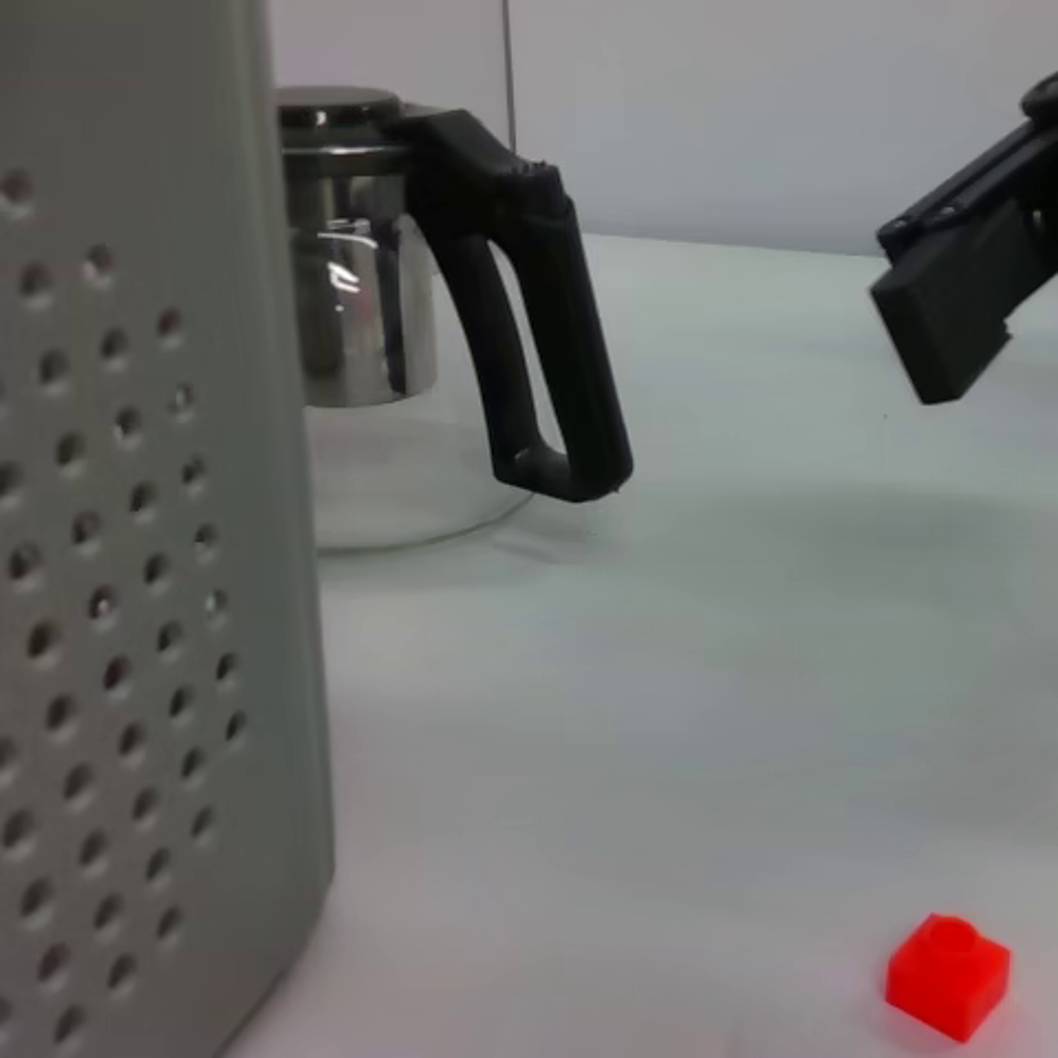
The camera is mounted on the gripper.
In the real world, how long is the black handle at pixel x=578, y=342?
0.109 m
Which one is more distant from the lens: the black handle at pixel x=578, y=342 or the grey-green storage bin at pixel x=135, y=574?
the black handle
